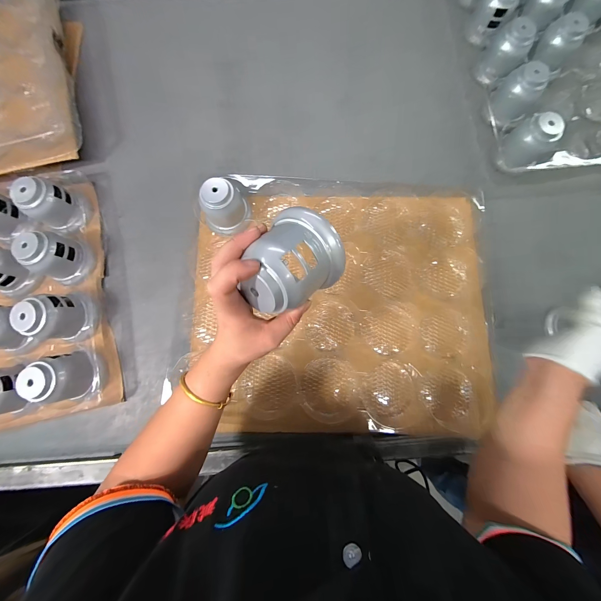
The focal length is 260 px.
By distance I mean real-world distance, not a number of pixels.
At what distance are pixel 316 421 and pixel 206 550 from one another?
30.7cm

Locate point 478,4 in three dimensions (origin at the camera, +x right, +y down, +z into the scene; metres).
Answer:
(0.395, -0.657, 0.568)

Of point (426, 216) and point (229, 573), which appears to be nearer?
point (229, 573)

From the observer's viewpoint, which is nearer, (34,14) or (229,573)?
(229,573)

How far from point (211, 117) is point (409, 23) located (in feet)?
1.777

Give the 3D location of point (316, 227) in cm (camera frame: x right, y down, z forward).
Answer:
(1.5, -6.6, 23.4)

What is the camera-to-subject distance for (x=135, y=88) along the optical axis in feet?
1.876

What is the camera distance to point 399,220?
51.7 centimetres

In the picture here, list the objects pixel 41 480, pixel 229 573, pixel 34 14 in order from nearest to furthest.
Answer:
pixel 229 573 → pixel 41 480 → pixel 34 14

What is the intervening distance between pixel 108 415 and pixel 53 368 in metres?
0.128

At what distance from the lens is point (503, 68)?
1.786ft

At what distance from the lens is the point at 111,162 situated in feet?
1.771

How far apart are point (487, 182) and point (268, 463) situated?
0.651 metres

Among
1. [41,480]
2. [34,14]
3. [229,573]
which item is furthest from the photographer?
[34,14]

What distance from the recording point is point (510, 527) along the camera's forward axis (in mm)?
271

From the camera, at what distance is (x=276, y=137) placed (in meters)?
0.578

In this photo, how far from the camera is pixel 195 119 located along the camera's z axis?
558 millimetres

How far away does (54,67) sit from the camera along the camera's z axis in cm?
49.2

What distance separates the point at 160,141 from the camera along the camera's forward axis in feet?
1.781

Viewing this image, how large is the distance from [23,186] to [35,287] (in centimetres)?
17.9

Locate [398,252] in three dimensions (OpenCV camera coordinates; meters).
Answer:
(0.192, -0.093, 0.503)

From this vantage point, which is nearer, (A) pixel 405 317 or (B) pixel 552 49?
(A) pixel 405 317

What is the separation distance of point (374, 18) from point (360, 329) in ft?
2.518
